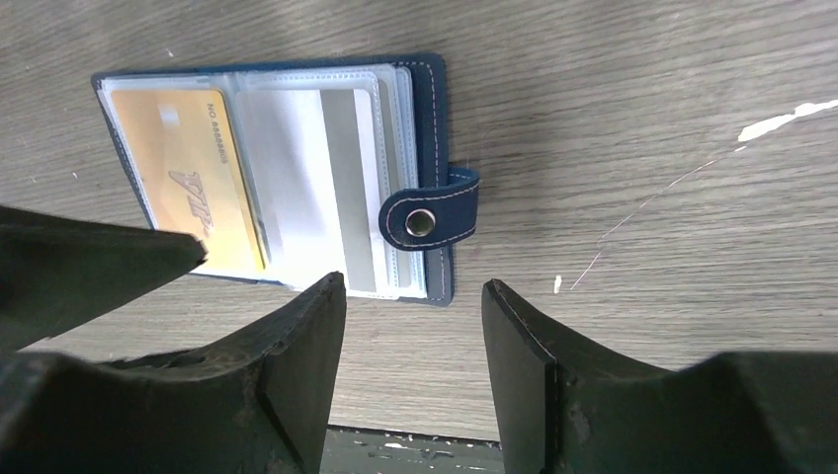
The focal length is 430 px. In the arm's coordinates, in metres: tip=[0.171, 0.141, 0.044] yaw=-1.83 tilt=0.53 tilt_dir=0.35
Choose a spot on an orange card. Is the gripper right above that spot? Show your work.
Orange card: at (193, 168)
Where the gripper would land: (435, 252)
Offset right in the image: about -0.109 m
Offset up in the image: about 0.027 m
Image right, in the arm's axes = (cos(yaw), sin(yaw)) = (cos(-1.83), sin(-1.83)) = (-0.256, -0.967)
Image up, in the arm's axes = (-sin(yaw), cos(yaw)) = (0.967, -0.256)
Move = offset right * image right + offset up * image up = -0.109 * (-0.256, -0.967) + 0.027 * (0.967, -0.256) = (0.054, 0.098) m
New position = tip + move = (0.171, 0.141) + (0.054, 0.098) = (0.225, 0.239) m
Length of the move = sqrt(0.054^2 + 0.098^2) = 0.112 m
Lined up (within 0.02 m)? 0.112 >= 0.02, so no
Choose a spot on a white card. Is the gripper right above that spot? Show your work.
White card: at (306, 168)
Where the gripper would land: (435, 252)
Offset right in the image: about -0.053 m
Offset up in the image: about 0.032 m
Image right, in the arm's axes = (cos(yaw), sin(yaw)) = (cos(-1.83), sin(-1.83)) = (-0.256, -0.967)
Image up, in the arm's axes = (-sin(yaw), cos(yaw)) = (0.967, -0.256)
Move = offset right * image right + offset up * image up = -0.053 * (-0.256, -0.967) + 0.032 * (0.967, -0.256) = (0.045, 0.043) m
New position = tip + move = (0.171, 0.141) + (0.045, 0.043) = (0.216, 0.184) m
Length of the move = sqrt(0.045^2 + 0.043^2) = 0.062 m
Lined up (within 0.02 m)? 0.062 >= 0.02, so no
